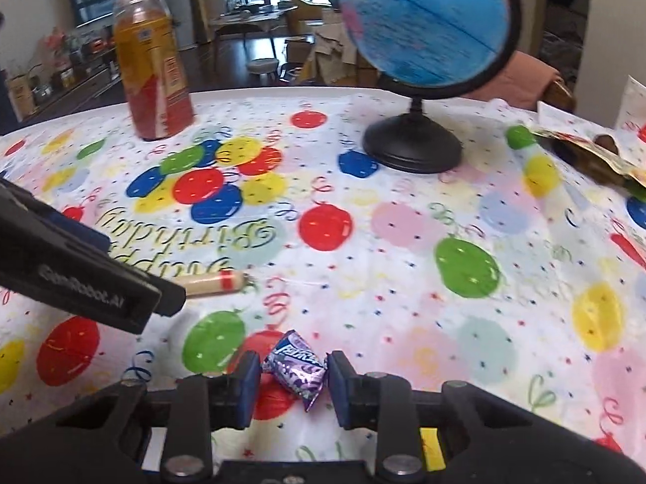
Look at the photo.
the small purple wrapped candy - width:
0.7 inches
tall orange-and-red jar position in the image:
x=156, y=69
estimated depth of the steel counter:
not in this picture
